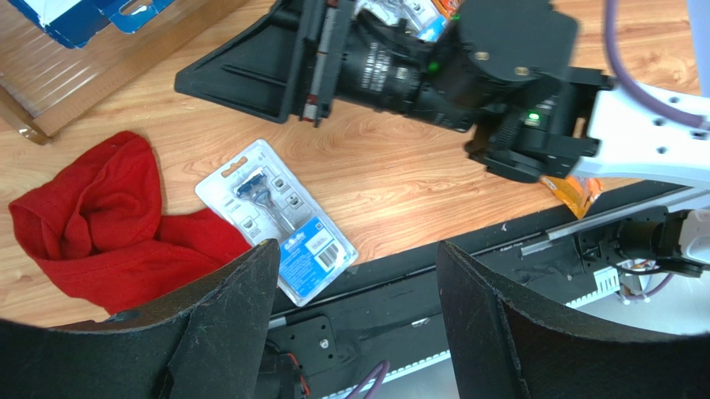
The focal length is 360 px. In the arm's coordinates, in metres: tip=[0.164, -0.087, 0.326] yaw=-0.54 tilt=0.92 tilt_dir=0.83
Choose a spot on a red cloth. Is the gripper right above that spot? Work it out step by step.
Red cloth: at (119, 254)
Spot straight below the gripper: (295, 222)
Offset right in the image: about -0.179 m
Offset up in the image: about -0.030 m
Image right, in the arm's axes = (cos(yaw), sin(yaw)) = (cos(-0.54), sin(-0.54)) = (0.858, -0.514)
Image up, in the arm's axes = (-sin(yaw), cos(yaw)) = (0.514, 0.858)
Move = offset right * image right + offset up * image up = -0.179 * (0.858, -0.514) + (-0.030) * (0.514, 0.858) = (-0.169, 0.066) m
New position = tip + move = (0.164, -0.087) + (-0.169, 0.066) = (-0.005, -0.021) m
Distance to move = sqrt((-0.169)^2 + 0.066^2) = 0.181 m
Lined up (within 0.02 m)? 0.181 >= 0.02, so no
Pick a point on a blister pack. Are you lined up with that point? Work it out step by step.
Blister pack: at (252, 192)
Spot straight below the gripper: (295, 222)
Offset right in the image: about -0.052 m
Offset up in the image: about 0.038 m
Image right, in the arm's axes = (cos(yaw), sin(yaw)) = (cos(-0.54), sin(-0.54)) = (0.858, -0.514)
Image up, in the arm's axes = (-sin(yaw), cos(yaw)) = (0.514, 0.858)
Move = offset right * image right + offset up * image up = -0.052 * (0.858, -0.514) + 0.038 * (0.514, 0.858) = (-0.025, 0.059) m
New position = tip + move = (0.164, -0.087) + (-0.025, 0.059) = (0.139, -0.028) m
Distance to move = sqrt((-0.025)^2 + 0.059^2) = 0.064 m
Lined up (within 0.02 m)? 0.064 >= 0.02, so no
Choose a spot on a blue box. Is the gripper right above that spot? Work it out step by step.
Blue box: at (70, 18)
Spot straight below the gripper: (295, 222)
Offset right in the image: about -0.167 m
Offset up in the image: about 0.145 m
Image right, in the arm's axes = (cos(yaw), sin(yaw)) = (cos(-0.54), sin(-0.54)) = (0.858, -0.514)
Image up, in the arm's axes = (-sin(yaw), cos(yaw)) = (0.514, 0.858)
Move = offset right * image right + offset up * image up = -0.167 * (0.858, -0.514) + 0.145 * (0.514, 0.858) = (-0.069, 0.210) m
New position = tip + move = (0.164, -0.087) + (-0.069, 0.210) = (0.095, 0.123) m
Distance to move = sqrt((-0.069)^2 + 0.210^2) = 0.221 m
Lined up (within 0.02 m)? 0.221 >= 0.02, so no
